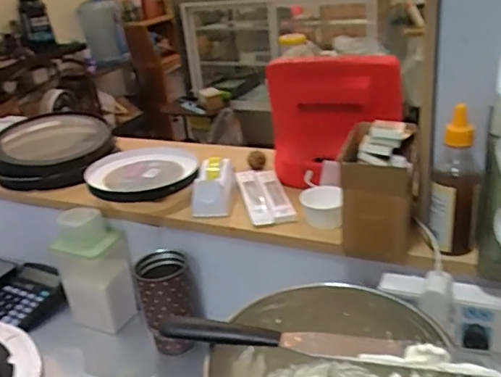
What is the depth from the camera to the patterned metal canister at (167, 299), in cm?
79.4
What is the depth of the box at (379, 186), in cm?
65.7
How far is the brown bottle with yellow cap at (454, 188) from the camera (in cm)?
60.0
